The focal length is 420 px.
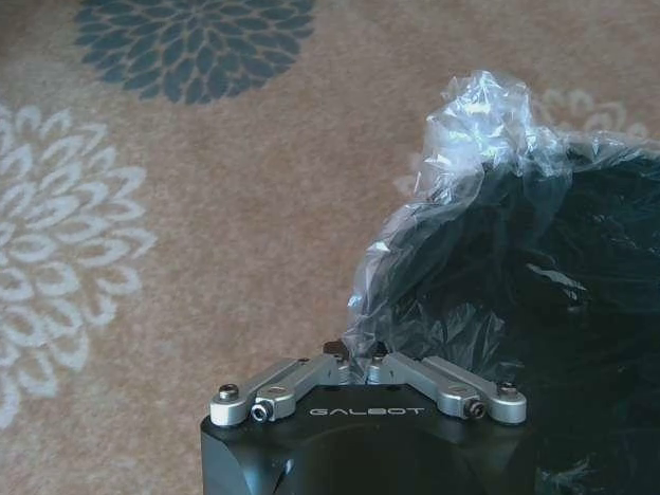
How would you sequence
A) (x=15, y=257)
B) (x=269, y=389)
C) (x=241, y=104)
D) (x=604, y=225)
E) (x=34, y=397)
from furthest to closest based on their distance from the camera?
(x=241, y=104) → (x=15, y=257) → (x=34, y=397) → (x=604, y=225) → (x=269, y=389)

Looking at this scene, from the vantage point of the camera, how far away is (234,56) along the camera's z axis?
63.5 centimetres

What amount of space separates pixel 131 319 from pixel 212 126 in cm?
28.2

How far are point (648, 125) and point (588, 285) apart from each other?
545mm

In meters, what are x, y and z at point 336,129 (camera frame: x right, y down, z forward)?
(0.010, -0.166, 0.589)

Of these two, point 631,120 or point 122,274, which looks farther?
point 631,120

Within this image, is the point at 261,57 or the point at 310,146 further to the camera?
the point at 261,57

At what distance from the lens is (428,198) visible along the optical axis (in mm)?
182

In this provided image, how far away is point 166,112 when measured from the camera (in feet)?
1.934

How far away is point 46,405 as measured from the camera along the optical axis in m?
0.436

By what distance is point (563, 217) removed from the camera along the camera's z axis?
208 millimetres

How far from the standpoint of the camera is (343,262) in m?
0.512

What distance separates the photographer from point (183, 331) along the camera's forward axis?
0.472m

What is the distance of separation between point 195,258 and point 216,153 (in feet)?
0.501

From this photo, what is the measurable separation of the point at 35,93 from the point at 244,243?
389 mm

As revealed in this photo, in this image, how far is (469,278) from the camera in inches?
8.70

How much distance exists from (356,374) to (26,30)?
77.1 centimetres

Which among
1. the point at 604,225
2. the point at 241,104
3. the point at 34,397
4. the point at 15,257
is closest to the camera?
the point at 604,225

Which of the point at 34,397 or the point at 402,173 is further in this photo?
the point at 402,173

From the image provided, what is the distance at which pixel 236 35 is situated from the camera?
0.652 m

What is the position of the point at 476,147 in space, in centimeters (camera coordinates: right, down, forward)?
(6.5, -4.5, 18.6)

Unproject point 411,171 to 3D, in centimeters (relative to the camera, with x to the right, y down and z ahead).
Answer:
(11.2, -10.3, 56.9)

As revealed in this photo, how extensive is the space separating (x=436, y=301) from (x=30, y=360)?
46.1cm
